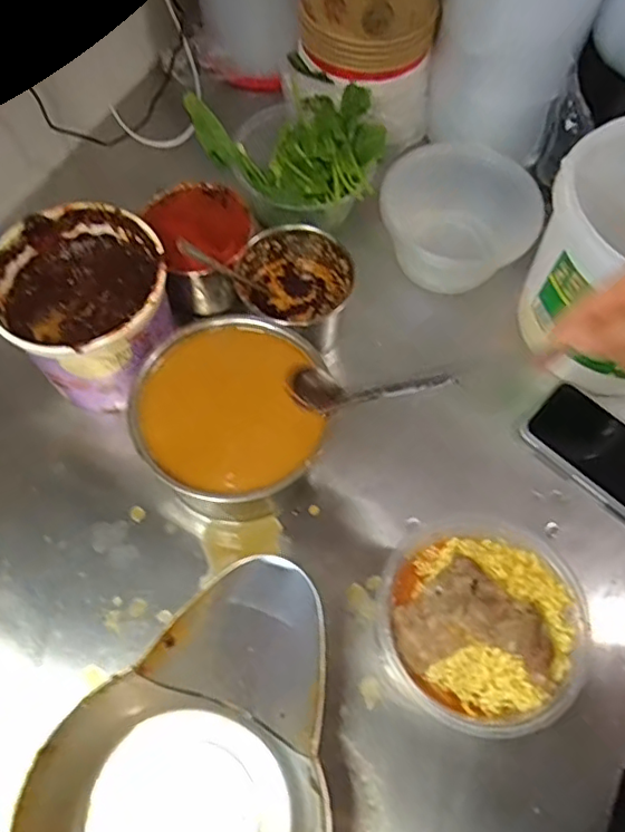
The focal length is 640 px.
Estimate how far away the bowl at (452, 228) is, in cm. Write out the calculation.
Edges: (381, 218), (544, 218)
True size ≈ 18.4 cm
Size in pixels = 544 - 381 = 163 px
Depth = focal length · true size / size in pixels = 640 · 18.4 / 163 = 72.2 cm
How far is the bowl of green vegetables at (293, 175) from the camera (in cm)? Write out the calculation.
Edges: (195, 133), (386, 133)
True size ≈ 21.9 cm
Size in pixels = 386 - 195 = 191 px
Depth = focal length · true size / size in pixels = 640 · 21.9 / 191 = 73.4 cm
